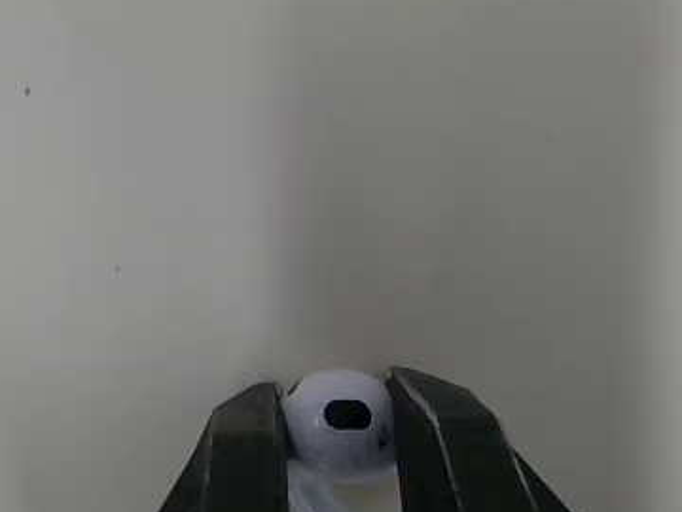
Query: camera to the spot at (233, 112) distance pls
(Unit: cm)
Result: 9.4 centimeters
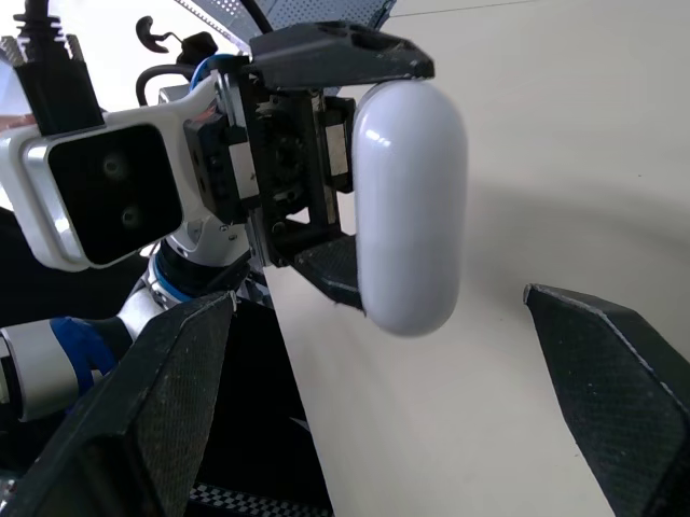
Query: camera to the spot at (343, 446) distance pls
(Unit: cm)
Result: 29.3 centimeters
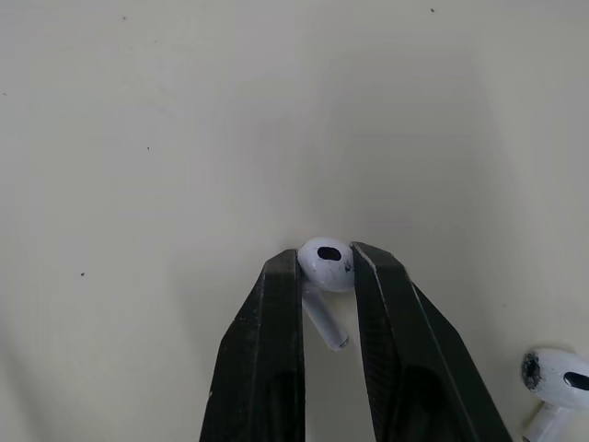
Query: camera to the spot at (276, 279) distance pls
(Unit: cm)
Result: 7.7 centimeters
